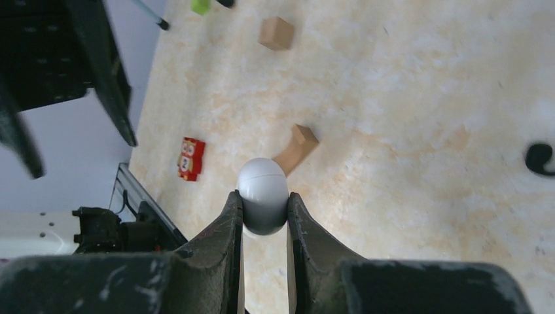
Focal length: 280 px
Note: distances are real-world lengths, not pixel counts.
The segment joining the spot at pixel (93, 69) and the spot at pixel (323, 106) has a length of 8.9 in.
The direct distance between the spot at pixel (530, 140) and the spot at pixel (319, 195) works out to 7.1 in.
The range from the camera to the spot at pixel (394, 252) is 9.7 in.
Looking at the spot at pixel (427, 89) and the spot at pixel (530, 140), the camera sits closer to the spot at pixel (530, 140).
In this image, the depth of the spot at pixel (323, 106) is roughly 12.4 in.
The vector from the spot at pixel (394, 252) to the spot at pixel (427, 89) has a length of 5.6 in.
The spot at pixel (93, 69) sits 5.7 in from the camera.
